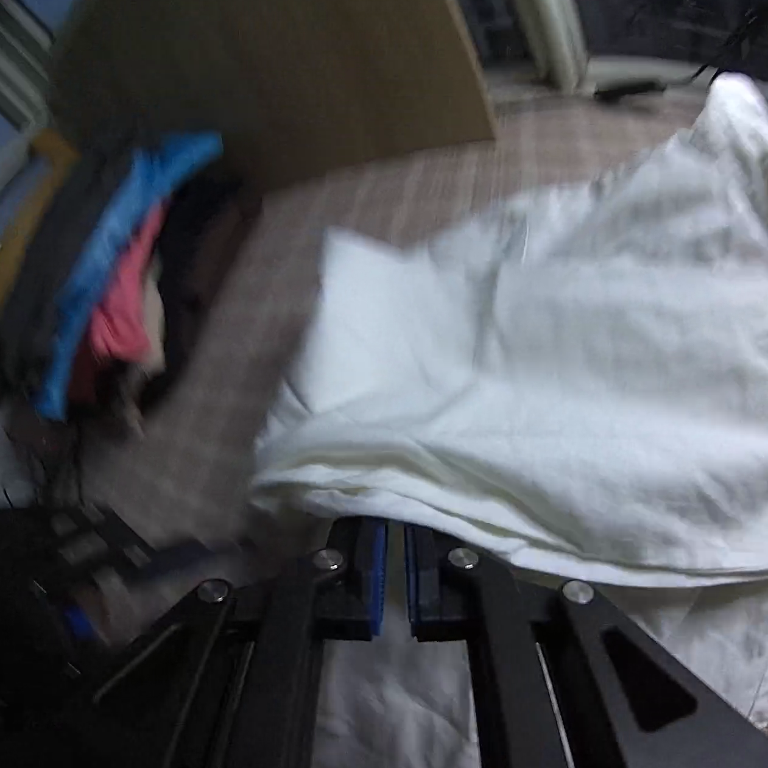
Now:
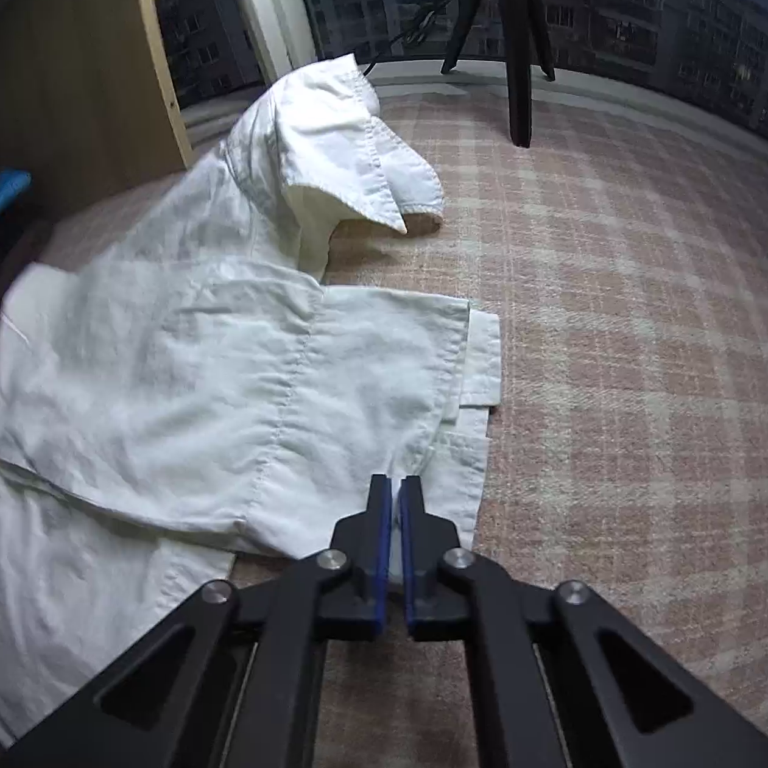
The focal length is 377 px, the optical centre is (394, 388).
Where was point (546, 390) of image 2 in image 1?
out of view
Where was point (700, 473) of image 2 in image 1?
out of view
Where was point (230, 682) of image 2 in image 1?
on the gripper
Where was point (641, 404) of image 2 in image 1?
out of view
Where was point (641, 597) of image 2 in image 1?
out of view
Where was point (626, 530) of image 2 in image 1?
out of view
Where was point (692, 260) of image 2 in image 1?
out of view
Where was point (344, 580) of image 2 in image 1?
on the gripper
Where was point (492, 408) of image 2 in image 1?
out of view
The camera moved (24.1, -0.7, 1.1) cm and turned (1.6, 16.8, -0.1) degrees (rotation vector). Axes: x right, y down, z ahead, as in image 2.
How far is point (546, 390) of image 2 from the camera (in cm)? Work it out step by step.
Same point in image 1: out of view, so can't triangulate
Estimated depth ≈ 16.1 cm
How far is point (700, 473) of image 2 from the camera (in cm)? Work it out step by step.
Same point in image 1: out of view, so can't triangulate
Estimated depth ≈ 13.3 cm
